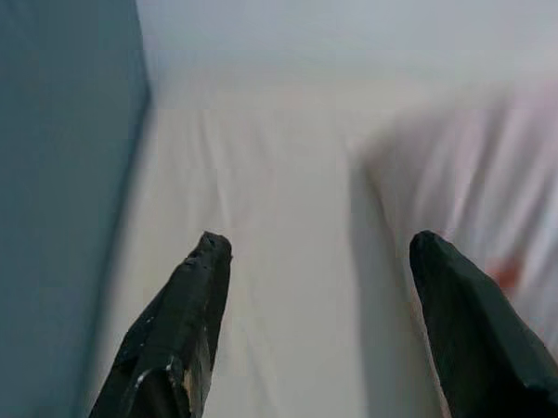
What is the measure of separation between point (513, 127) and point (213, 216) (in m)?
0.386

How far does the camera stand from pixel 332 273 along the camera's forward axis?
453 millimetres

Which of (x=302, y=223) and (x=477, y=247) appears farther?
(x=302, y=223)

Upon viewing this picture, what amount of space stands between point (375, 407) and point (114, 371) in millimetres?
338

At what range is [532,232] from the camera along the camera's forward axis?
0.349 m

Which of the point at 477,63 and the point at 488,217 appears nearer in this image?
the point at 488,217

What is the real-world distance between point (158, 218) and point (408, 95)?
1.940 feet

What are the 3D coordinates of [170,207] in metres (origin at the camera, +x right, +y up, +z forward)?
(-0.150, 0.003, 0.521)

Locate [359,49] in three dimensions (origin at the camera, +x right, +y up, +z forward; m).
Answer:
(0.171, 0.338, 0.795)

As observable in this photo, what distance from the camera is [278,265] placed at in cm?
46.0

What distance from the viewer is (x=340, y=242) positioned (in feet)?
1.606

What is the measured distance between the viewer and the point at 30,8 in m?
0.251

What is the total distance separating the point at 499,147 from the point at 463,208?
79mm

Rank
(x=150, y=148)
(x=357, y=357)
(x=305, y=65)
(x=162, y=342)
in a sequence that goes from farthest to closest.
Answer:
(x=305, y=65)
(x=150, y=148)
(x=357, y=357)
(x=162, y=342)

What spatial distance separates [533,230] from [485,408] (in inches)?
13.61

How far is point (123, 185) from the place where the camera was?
46.6 centimetres

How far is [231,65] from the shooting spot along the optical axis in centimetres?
79.5

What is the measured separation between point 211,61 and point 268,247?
1.597 ft

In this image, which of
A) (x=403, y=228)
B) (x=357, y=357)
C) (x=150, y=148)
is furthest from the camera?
(x=150, y=148)

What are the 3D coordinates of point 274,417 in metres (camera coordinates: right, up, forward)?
(-0.004, -0.186, 0.332)

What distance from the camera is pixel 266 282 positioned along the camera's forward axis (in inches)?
17.32

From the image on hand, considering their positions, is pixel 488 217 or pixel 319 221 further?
pixel 319 221

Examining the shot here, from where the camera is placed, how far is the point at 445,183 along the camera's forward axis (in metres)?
0.459
